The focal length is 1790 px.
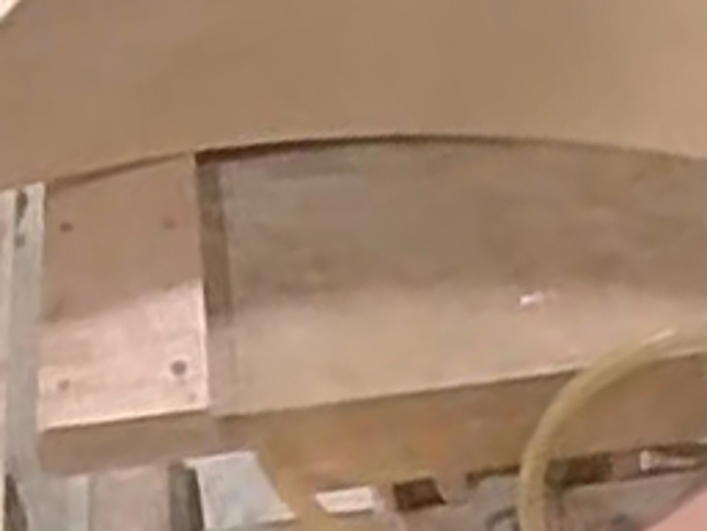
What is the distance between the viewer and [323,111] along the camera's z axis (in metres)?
0.871

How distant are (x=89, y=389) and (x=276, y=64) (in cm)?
20.1

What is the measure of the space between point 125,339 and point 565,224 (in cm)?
19.8

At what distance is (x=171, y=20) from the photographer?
0.810 m

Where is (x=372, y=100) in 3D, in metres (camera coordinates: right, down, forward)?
(0.010, -0.081, 0.878)

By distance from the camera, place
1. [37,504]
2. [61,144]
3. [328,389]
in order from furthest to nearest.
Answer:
[37,504]
[61,144]
[328,389]

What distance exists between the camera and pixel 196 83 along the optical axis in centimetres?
84.4

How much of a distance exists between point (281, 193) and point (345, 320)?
0.096 m

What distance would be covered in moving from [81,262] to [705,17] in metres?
0.320

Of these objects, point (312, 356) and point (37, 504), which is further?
point (37, 504)

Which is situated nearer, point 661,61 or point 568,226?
point 568,226

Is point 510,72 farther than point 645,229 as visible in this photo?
Yes

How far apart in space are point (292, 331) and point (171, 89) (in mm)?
146

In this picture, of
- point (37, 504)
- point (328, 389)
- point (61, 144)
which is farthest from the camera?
point (37, 504)

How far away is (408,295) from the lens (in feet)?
2.529

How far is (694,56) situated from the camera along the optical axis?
87.0 cm

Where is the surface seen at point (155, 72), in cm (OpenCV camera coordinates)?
(-9.1, -8.9, 82.9)

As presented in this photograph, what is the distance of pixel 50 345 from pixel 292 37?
0.633 ft

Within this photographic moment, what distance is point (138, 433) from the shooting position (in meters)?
0.734

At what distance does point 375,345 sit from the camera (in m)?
0.754

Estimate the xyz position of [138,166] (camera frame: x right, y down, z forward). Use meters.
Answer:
(-0.100, -0.046, 0.844)

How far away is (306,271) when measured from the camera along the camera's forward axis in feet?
2.580

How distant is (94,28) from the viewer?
2.618ft
